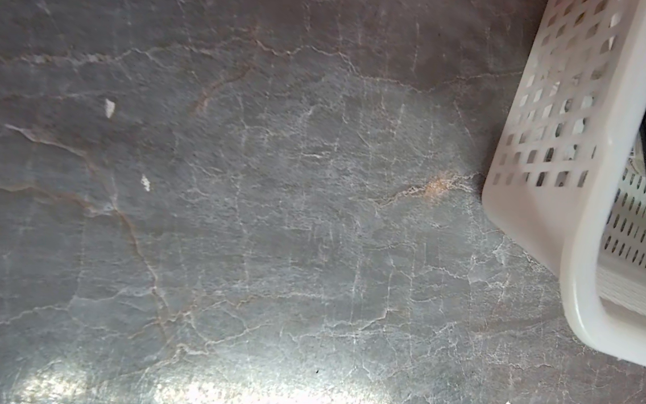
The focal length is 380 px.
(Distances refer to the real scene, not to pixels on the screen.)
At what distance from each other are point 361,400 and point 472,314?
0.286 ft

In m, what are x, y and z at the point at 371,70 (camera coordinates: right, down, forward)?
(0.026, -0.061, 0.196)

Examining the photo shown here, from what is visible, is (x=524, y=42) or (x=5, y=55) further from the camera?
(x=524, y=42)

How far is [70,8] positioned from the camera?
16.4 cm

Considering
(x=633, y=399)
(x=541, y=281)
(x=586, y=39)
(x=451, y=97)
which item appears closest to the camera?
(x=586, y=39)

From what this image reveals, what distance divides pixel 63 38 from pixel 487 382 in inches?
11.12

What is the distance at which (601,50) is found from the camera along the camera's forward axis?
0.14 m

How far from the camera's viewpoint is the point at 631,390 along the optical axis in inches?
11.73

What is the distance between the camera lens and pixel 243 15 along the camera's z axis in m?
0.18

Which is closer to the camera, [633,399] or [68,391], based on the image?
[68,391]

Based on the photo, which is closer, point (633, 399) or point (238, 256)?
point (238, 256)

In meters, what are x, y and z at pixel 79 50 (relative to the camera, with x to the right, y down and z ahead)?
(-0.089, -0.052, 0.167)

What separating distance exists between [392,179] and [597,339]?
12.0cm

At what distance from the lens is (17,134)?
0.17 metres

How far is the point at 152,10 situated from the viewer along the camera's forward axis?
171 millimetres

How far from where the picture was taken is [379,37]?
19.6 cm

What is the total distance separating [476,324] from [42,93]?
0.795ft

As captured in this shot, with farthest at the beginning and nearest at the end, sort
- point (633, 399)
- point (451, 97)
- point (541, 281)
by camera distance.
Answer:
point (633, 399) > point (541, 281) > point (451, 97)

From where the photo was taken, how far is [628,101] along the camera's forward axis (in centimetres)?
11.2

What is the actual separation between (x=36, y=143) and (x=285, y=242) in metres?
0.10

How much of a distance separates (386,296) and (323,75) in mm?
115

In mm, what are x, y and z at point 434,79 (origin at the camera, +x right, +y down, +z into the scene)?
(62, -61, 206)

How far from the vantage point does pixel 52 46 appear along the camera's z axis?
6.47 inches
